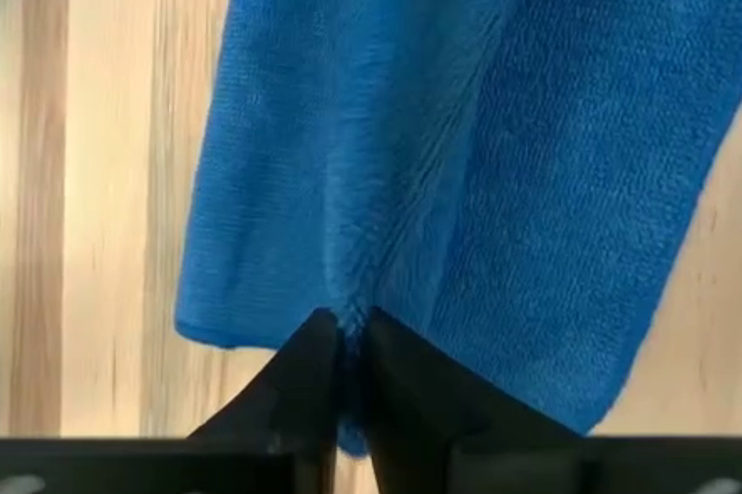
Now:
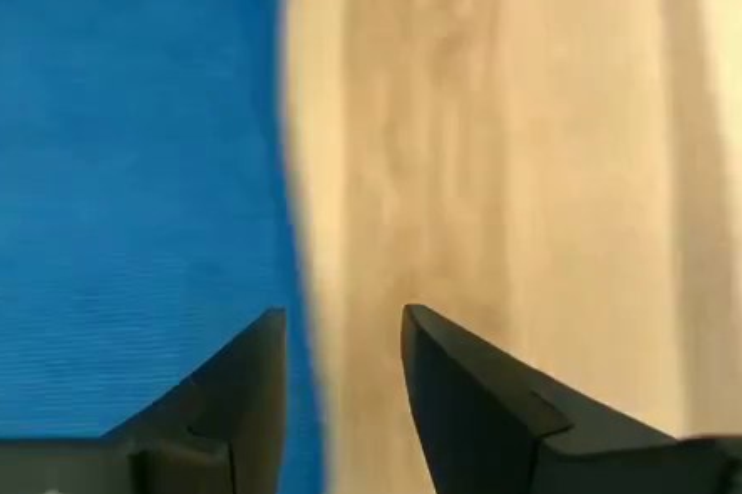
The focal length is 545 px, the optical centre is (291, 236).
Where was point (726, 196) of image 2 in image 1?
out of view
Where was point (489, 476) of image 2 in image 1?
on the gripper
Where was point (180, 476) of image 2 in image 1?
on the gripper
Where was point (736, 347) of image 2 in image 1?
out of view
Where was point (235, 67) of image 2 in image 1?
out of view
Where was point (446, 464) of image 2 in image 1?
on the gripper
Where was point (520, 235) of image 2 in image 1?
out of view
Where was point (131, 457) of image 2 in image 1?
on the gripper
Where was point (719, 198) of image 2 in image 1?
out of view
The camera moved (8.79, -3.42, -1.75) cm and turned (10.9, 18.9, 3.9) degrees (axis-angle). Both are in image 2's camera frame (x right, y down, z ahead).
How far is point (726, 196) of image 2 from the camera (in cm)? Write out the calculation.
Match in image 1: out of view, so can't triangulate
Estimated depth ≈ 14.7 cm
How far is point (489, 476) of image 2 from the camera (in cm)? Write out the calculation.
Match in image 1: it moves with the camera, so can't triangulate
Estimated depth ≈ 6.8 cm
